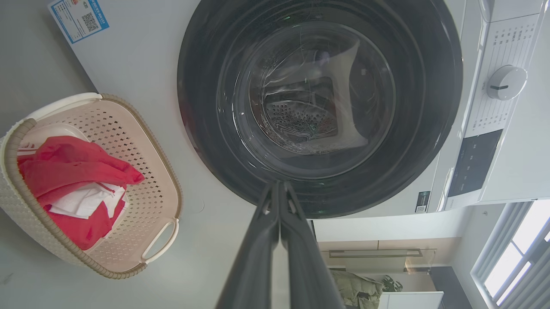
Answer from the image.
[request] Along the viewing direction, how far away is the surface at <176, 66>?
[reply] 28.3 centimeters
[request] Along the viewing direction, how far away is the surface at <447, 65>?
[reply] 25.5 centimeters
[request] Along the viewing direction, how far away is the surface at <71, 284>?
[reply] 38.6 centimeters
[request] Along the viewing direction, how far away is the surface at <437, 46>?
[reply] 24.9 centimeters
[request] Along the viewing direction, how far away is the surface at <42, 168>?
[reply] 24.5 centimeters
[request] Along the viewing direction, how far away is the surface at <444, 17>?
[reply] 22.9 centimeters
